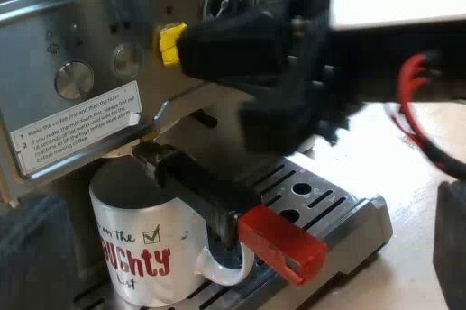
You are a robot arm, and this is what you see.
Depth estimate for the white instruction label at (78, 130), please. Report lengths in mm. 279 millimeters.
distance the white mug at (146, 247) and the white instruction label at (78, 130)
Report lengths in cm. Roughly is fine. 14 centimeters.
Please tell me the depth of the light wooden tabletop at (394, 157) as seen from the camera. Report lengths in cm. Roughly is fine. 66 centimeters.
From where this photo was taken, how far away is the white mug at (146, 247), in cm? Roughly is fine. 39 centimeters.
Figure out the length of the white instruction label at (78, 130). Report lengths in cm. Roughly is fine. 7 centimeters.
